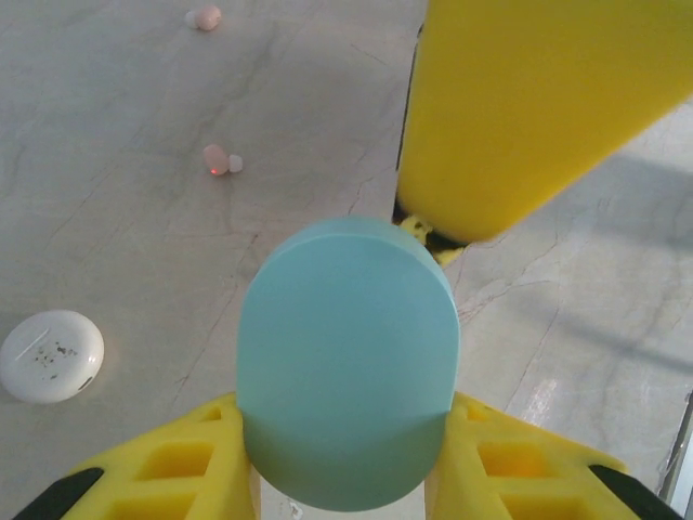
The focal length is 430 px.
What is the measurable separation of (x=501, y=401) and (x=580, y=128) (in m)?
0.235

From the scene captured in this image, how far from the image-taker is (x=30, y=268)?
0.843 feet

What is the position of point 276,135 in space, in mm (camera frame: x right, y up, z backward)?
(-47, 92, -310)

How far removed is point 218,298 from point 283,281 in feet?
0.653

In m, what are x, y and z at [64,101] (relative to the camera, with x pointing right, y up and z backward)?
(-0.202, 0.117, -0.308)

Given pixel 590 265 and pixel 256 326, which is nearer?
pixel 256 326

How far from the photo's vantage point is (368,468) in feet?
0.257

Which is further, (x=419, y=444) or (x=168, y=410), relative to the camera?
(x=168, y=410)

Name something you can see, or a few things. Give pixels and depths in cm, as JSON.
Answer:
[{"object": "light blue oval charging case", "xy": [347, 368], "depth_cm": 7.4}, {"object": "white oval case", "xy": [51, 355], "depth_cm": 21.8}]

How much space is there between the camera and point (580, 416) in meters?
0.249

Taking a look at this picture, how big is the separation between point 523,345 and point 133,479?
0.250m

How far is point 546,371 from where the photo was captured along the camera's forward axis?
0.258 metres

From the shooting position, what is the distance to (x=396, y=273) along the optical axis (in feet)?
0.232

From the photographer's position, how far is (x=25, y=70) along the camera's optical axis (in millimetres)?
316

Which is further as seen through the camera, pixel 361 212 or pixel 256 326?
pixel 361 212

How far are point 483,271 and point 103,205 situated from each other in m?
0.254

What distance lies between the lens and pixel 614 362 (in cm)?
26.4

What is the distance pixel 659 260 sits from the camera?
295 millimetres
